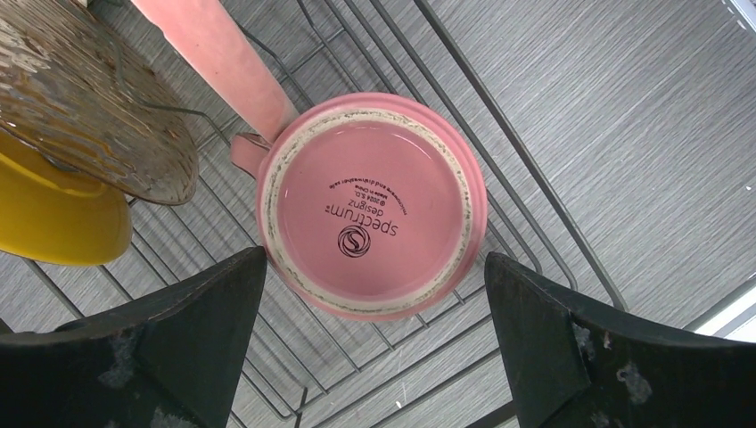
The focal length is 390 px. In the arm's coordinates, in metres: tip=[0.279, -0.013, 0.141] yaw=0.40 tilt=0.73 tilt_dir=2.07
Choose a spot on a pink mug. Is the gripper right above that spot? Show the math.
Pink mug: pixel (365, 173)
Going straight down, the gripper lands at: (372, 258)
Gap right in the image ≈ -0.001 m
Gap up in the image ≈ 0.033 m
Image right, in the arm's axes = (cos(yaw), sin(yaw)) = (cos(0.40), sin(0.40)) = (0.921, 0.389)
Image up, in the arm's axes = (-sin(yaw), cos(yaw)) = (-0.389, 0.921)
Move = gap right × image right + gap up × image up = -0.001 × (0.921, 0.389) + 0.033 × (-0.389, 0.921) = (-0.014, 0.030) m
New position = tip + move = (0.279, -0.013) + (-0.014, 0.030) = (0.265, 0.017) m
Length of the move = √((-0.014)² + 0.030²) = 0.033 m
Lined up (within 0.02 m)? 0.033 ≥ 0.02, so no
